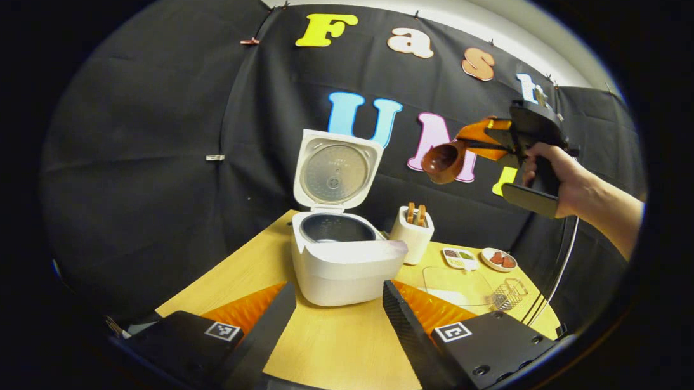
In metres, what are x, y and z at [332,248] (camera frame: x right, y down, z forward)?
(-0.027, 0.117, 0.380)

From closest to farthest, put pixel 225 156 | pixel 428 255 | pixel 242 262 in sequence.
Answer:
pixel 242 262
pixel 428 255
pixel 225 156

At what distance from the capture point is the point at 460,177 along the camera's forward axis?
2.860 feet

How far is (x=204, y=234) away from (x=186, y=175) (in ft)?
1.218

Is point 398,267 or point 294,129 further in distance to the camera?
point 294,129

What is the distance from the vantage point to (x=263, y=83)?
79.4 centimetres

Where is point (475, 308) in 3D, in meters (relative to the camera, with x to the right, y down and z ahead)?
(0.390, 0.384, 0.424)

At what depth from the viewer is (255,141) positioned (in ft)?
2.907

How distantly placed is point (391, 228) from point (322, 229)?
46.7 cm

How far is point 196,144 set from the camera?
0.682 meters

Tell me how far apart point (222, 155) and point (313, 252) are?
2.679ft

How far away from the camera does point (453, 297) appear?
481 millimetres

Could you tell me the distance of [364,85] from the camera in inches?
31.76

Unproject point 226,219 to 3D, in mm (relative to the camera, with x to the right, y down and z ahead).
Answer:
(-641, 148, 937)

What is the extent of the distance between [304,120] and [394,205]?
623 millimetres

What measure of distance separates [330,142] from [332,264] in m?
0.343

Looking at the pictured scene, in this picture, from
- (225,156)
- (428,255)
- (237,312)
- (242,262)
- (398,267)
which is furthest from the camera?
(225,156)

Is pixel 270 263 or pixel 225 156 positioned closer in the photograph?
pixel 270 263

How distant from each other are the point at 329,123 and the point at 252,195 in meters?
0.556

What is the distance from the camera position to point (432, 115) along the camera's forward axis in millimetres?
821

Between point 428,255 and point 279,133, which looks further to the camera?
point 279,133

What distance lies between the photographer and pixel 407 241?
2.119 feet

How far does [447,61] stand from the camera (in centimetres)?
71.5
